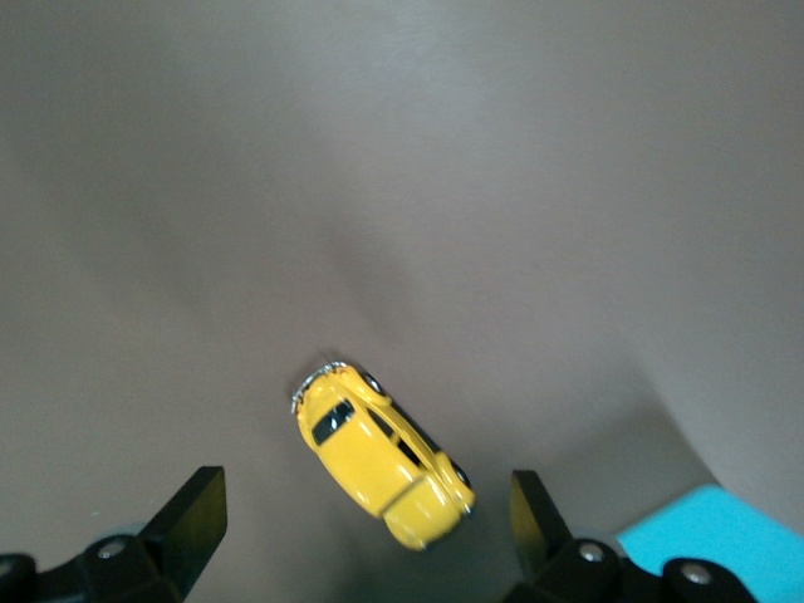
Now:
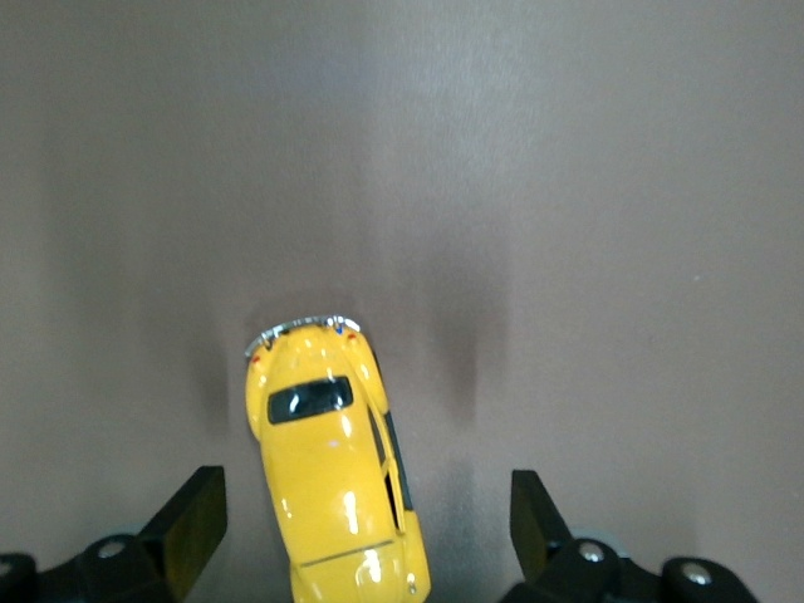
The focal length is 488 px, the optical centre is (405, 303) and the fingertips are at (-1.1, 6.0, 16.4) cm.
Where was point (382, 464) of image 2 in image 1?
[391, 436]
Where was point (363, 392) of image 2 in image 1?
[361, 402]
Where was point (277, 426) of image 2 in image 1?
[322, 446]
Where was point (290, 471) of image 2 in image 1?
[344, 467]
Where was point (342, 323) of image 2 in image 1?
[334, 366]
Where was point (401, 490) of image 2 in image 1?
[426, 443]
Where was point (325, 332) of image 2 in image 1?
[327, 376]
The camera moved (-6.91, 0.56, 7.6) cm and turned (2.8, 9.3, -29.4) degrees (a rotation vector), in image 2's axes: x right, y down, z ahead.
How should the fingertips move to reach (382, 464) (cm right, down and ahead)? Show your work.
Match in image 1: (391, 436)
Lens distortion: small
Without the rotation = (391, 436) rotated by (-2.8, -9.3, 29.4) degrees = (240, 420)
Parallax in x = 240 - 382 = -142 px
Pixels from centre = 240 - 405 = -165 px
Depth = (focal length · move right - pixels from centre · move ahead) / parallax = (488 · (-6.91) - (-165) · 7.6) / (-142) = (-3372.08 - (-1254)) / (-142) = -2118.08 / (-142) = 14.9 cm
Right of the camera = (x - centre x) · depth / focal length = (382 - 405) · 14.9 / 488 = -0.7 cm
Down from the camera = (y - centre y) · depth / focal length = (464 - 303) · 14.9 / 488 = 4.9 cm
From the fingertips = (right, down, depth) - fingertips = (-0.7, 4.9, 14.9) - (-1.1, 6.0, 16.4) = (0.4, -1.1, -1.5) cm
Between the fingers? maybe
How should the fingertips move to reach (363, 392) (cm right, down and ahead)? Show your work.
Match in image 1: (361, 402)
Lens distortion: small
Without the rotation = (361, 402) rotated by (-2.8, -9.3, 29.4) degrees = (230, 374)
Parallax in x = 230 - 363 = -133 px
Pixels from centre = 230 - 405 = -175 px
Depth = (focal length · move right - pixels from centre · move ahead) / parallax = (488 · (-6.91) - (-175) · 7.6) / (-133) = (-3372.08 - (-1330)) / (-133) = -2042.08 / (-133) = 15.4 cm
Right of the camera = (x - centre x) · depth / focal length = (363 - 405) · 15.4 / 488 = -1.3 cm
Down from the camera = (y - centre y) · depth / focal length = (392 - 303) · 15.4 / 488 = 2.8 cm
From the fingertips = (right, down, depth) - fingertips = (-1.3, 2.8, 15.4) - (-1.1, 6.0, 16.4) = (-0.2, -3.2, -1.0) cm
Between the fingers? no
